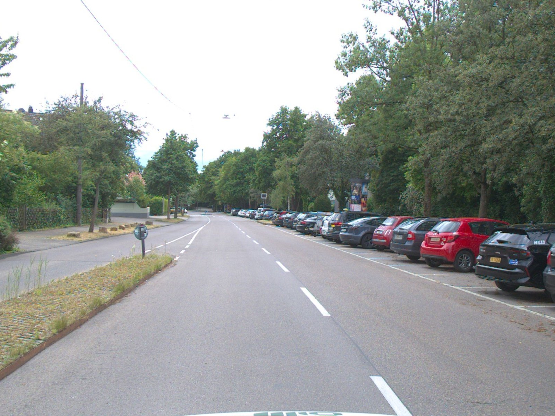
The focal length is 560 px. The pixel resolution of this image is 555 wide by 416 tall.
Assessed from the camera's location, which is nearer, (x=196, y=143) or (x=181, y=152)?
(x=181, y=152)

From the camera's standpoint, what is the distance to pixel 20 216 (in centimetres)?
2756

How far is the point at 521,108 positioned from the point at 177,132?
1954 inches

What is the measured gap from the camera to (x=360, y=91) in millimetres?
28717

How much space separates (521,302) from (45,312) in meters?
8.23

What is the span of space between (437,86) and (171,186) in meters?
45.6

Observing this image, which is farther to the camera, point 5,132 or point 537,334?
point 5,132

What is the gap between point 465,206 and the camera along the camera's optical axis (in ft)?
125

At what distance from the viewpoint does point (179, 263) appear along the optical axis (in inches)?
626

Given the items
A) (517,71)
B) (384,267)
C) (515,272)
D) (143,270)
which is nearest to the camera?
(515,272)

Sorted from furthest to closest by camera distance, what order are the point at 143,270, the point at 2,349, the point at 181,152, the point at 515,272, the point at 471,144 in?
the point at 181,152, the point at 471,144, the point at 143,270, the point at 515,272, the point at 2,349

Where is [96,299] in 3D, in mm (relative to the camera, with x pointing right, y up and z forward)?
(-2818, -1354, 8671)

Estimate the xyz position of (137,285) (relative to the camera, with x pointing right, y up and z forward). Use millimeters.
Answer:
(-2614, -1370, 10427)

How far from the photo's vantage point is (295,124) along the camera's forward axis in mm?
79391

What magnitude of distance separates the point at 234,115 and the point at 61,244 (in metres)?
17.3

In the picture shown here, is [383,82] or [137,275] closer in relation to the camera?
[137,275]

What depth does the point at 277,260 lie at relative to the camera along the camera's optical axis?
57.9 feet

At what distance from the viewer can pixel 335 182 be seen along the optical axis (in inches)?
1870

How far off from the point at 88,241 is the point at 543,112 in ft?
64.3

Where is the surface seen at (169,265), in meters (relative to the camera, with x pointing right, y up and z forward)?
(-2.83, -1.43, 14.65)

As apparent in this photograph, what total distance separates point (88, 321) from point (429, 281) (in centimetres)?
859

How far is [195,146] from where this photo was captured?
72.2 m

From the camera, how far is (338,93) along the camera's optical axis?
95.8 feet
